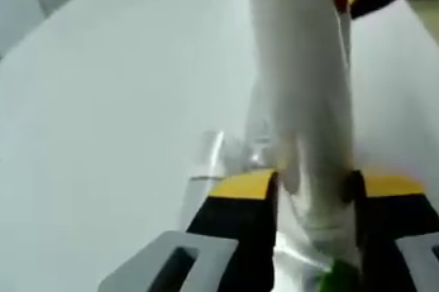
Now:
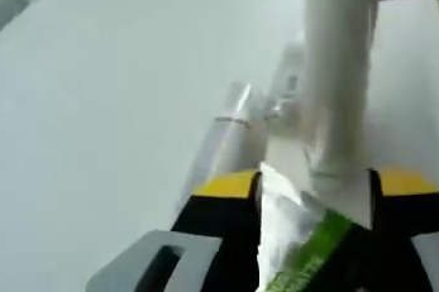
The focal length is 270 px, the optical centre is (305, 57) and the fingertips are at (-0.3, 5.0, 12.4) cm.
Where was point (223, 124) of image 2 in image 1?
[199, 184]
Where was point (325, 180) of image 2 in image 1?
[323, 231]
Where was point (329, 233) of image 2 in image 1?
[339, 284]
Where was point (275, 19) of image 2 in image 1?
[242, 54]
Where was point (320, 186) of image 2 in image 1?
[317, 237]
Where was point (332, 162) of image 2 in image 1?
[326, 216]
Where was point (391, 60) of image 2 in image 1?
[373, 82]
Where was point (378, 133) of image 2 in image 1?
[371, 161]
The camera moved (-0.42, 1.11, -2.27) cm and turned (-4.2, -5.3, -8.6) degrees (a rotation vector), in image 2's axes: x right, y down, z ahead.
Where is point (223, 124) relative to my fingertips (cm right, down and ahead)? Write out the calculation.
In image 1: (199, 184)
Lens distortion: too large to triangulate
Depth by eye ≈ 18.8 cm
Right of the camera ≈ -6.1 cm
Down from the camera ≈ 5.0 cm
From the fingertips = (right, down, depth) − fingertips = (-6.1, 5.0, 18.8) − (-0.3, 5.0, 12.4) = (-5.8, 0.0, 6.4) cm
Would closing now pinch that exact spot? no
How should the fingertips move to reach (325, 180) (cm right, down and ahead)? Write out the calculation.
In image 1: (323, 231)
Lens distortion: too large to triangulate
Depth by eye ≈ 14.6 cm
Right of the camera ≈ 1.2 cm
Down from the camera ≈ 7.2 cm
From the fingertips = (right, down, depth) − fingertips = (1.2, 7.2, 14.6) − (-0.3, 5.0, 12.4) = (1.5, 2.2, 2.2) cm
Would closing now pinch that exact spot? no
